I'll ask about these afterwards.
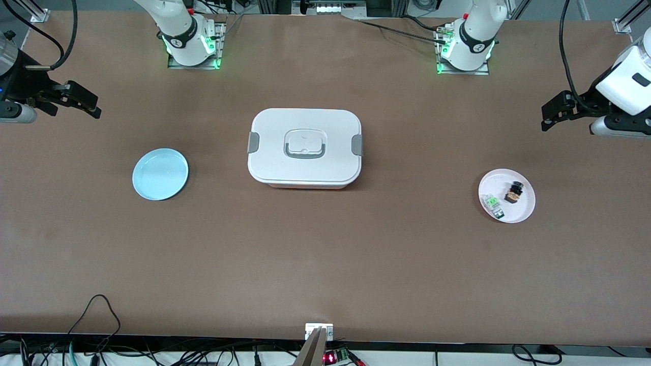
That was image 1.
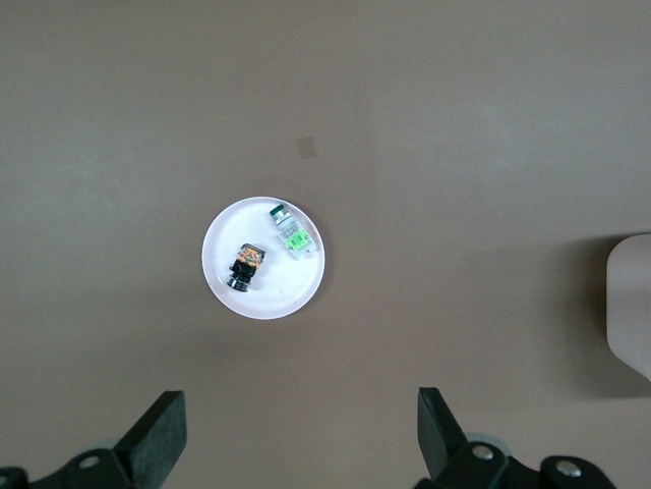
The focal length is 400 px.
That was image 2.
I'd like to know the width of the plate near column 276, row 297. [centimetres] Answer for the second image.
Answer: 18.6 cm
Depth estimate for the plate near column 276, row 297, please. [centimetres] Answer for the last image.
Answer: 61.0 cm
